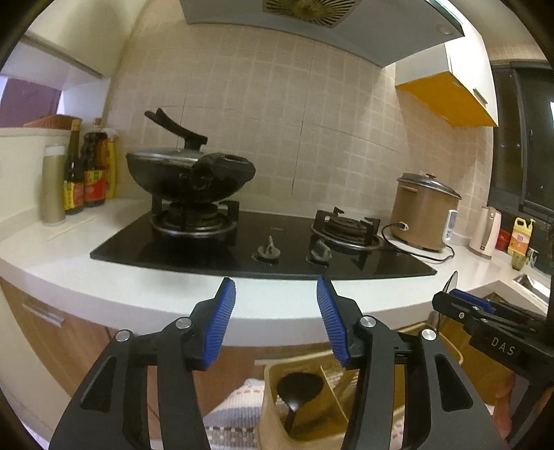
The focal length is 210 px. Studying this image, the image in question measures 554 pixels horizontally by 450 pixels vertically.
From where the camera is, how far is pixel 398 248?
0.550 metres

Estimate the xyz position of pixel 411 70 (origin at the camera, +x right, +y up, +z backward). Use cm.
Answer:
(61.0, 71.8, -60.9)

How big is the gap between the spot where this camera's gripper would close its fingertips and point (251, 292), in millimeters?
158

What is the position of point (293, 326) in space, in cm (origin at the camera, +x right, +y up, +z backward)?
(2.1, -11.8, -23.9)

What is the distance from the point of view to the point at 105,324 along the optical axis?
19.6 cm

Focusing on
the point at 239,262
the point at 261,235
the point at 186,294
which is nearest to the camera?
the point at 186,294

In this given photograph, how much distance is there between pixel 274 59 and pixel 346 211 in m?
0.700

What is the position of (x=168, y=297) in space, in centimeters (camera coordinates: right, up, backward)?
(-13.2, -8.3, -22.8)

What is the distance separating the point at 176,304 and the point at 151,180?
0.266 metres

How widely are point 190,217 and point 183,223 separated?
0.088ft

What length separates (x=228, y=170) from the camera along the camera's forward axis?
0.191 metres

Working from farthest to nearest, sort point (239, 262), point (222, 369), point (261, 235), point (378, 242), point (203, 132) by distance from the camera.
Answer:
point (203, 132), point (378, 242), point (261, 235), point (239, 262), point (222, 369)

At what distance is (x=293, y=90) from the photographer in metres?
0.687

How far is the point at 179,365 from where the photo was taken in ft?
0.172

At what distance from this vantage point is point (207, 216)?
1.557 feet

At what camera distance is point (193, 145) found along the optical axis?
44.5cm

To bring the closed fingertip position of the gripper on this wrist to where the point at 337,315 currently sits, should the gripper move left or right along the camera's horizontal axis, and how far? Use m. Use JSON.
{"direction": "right", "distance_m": 0.027}

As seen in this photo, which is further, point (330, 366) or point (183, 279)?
point (183, 279)

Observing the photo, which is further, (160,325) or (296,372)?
(160,325)

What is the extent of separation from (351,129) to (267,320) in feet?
2.683

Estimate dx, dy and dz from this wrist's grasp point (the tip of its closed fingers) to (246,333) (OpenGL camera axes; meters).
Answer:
(-0.035, -0.088, -0.099)

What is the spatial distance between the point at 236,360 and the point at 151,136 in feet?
2.534

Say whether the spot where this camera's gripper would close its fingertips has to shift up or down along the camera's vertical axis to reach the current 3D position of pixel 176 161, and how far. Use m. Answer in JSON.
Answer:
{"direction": "up", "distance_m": 0.152}

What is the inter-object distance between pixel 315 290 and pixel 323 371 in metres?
0.161

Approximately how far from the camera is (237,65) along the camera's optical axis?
2.023 feet

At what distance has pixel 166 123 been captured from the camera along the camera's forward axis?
35.7 cm

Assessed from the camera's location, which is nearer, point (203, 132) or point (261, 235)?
point (261, 235)
